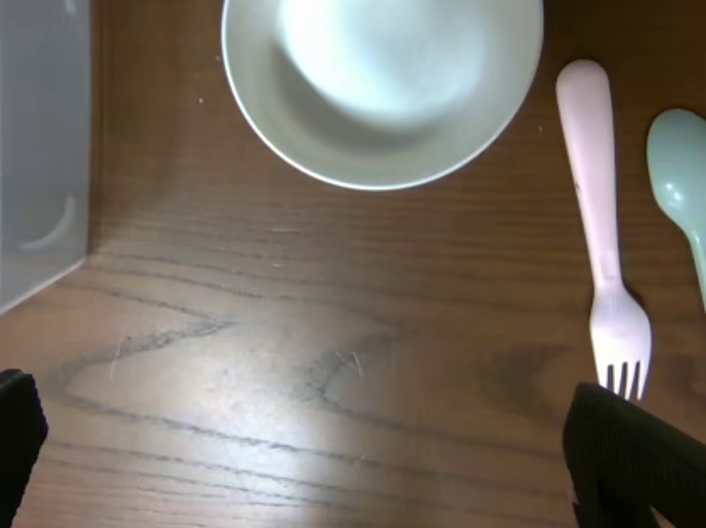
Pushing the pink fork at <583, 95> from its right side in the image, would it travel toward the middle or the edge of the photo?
The middle.

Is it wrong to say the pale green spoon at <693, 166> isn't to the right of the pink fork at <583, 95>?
Yes.

